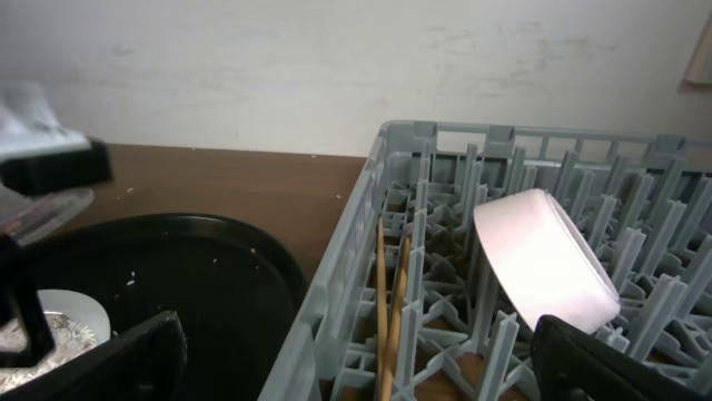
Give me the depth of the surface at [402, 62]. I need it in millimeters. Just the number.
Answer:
561
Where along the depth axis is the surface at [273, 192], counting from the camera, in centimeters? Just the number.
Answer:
53.5
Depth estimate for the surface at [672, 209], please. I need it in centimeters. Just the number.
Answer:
30.3
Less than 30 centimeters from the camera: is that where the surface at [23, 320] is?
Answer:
Yes
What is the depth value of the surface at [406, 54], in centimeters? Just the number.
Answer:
55.4
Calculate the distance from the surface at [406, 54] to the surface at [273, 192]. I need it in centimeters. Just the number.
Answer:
29.3
